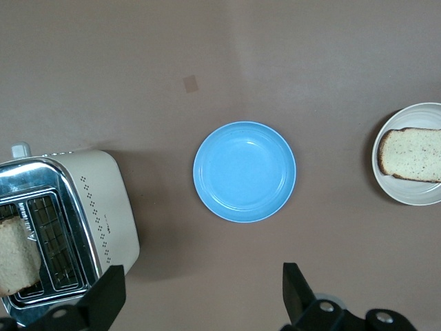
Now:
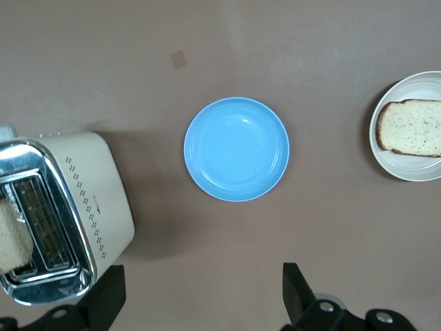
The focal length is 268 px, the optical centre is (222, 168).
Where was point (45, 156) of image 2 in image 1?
[62, 175]
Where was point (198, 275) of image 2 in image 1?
[202, 297]
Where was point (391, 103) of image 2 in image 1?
[392, 130]
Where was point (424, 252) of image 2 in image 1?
[426, 276]
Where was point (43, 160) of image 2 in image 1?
[59, 178]
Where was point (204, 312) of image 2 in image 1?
out of view
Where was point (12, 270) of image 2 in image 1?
[18, 291]
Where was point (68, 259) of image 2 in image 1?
[77, 280]
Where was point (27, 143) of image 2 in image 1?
[44, 162]
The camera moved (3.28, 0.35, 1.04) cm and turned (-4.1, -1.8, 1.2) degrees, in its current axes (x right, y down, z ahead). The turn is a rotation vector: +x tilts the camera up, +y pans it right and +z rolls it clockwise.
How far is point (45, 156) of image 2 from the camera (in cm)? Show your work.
Same point in image 1: (62, 175)
Lens distortion: small
With the camera's turn undone = (62, 175) rotated by (4.1, 1.8, -1.2) degrees = (73, 159)
Shift in x = 73 − 45 = 28 px
Pixels from centre = 73 − 222 = -149 px
Depth = (focal length × move right − pixels from centre × move ahead) / shift = (268 × 3.28 − (-149) × 1.04) / 28 = (879.04 − (-154.96)) / 28 = 1034 / 28 = 36.9 cm
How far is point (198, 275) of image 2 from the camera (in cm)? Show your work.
Same point in image 1: (202, 297)
Lens distortion: small
With the camera's turn undone = (202, 297) rotated by (4.1, 1.8, -1.2) degrees = (213, 274)
Shift in x = 213 − 198 = 15 px
Pixels from centre = 213 − 222 = -9 px
Depth = (focal length × move right − pixels from centre × move ahead) / shift = (268 × 3.28 − (-9) × 1.04) / 15 = (879.04 − (-9.36)) / 15 = 888.4 / 15 = 59.2 cm
